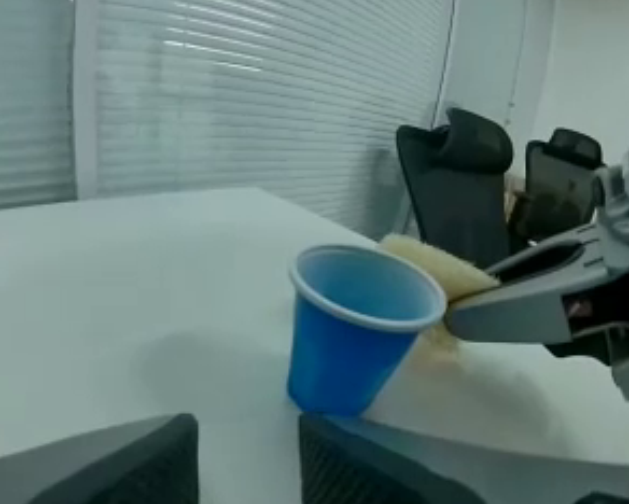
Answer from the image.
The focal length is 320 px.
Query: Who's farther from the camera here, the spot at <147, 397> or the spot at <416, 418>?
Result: The spot at <416, 418>
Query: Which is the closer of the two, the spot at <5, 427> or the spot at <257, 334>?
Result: The spot at <5, 427>
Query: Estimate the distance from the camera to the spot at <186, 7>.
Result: 0.388 meters
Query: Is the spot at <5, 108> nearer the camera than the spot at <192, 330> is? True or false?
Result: False
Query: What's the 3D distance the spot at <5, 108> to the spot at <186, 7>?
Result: 0.298 meters
